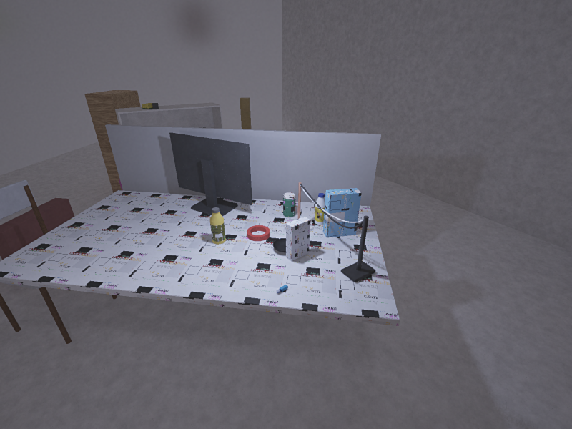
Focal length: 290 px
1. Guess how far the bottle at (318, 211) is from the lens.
roughly 1.45 meters
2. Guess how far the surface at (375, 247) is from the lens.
roughly 1.29 meters
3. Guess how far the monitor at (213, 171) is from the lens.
roughly 1.52 meters
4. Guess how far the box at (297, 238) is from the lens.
roughly 1.17 meters
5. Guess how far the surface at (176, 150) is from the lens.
roughly 1.59 meters
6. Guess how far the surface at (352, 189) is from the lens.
roughly 1.32 meters
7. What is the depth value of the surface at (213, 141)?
roughly 1.45 meters
